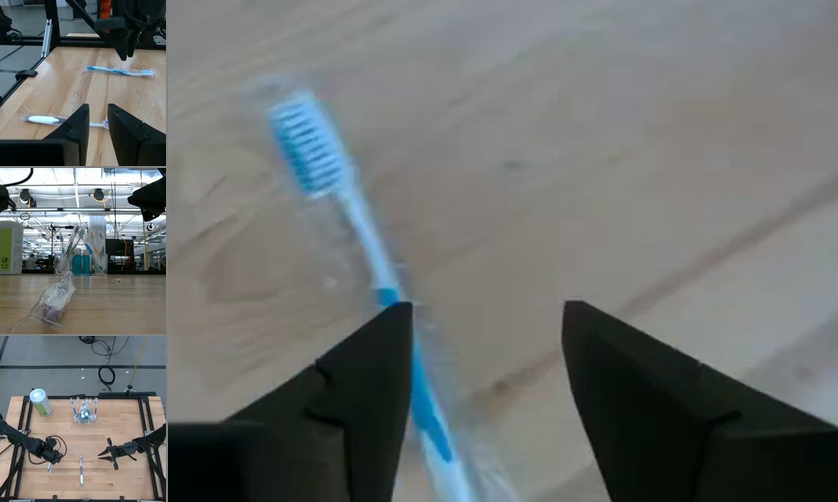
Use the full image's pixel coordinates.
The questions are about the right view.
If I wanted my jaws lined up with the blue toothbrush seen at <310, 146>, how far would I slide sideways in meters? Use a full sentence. To be in line with the blue toothbrush seen at <310, 146>, the fingertips should slide 0.050 m to the left.
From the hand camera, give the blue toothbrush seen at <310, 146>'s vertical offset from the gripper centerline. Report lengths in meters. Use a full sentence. According to the wrist camera, the blue toothbrush seen at <310, 146> sits relative to the claw's center line at 0.028 m up.
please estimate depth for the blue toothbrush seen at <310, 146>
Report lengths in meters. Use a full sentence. Looking through the camera, the blue toothbrush seen at <310, 146> is about 0.154 m away.
